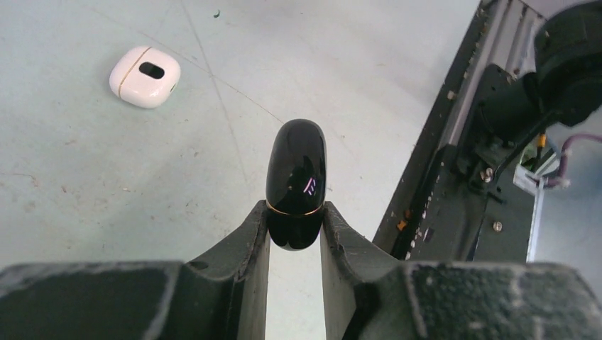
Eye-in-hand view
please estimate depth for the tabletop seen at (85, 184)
around 21.9 centimeters
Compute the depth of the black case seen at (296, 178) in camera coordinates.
around 11.3 centimeters
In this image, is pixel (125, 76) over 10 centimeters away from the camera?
yep
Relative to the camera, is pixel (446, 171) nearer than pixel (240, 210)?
nope
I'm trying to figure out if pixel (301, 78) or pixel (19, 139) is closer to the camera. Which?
pixel (19, 139)
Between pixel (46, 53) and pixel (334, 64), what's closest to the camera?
pixel (46, 53)
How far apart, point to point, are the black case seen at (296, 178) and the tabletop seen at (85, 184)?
around 18.8 centimeters
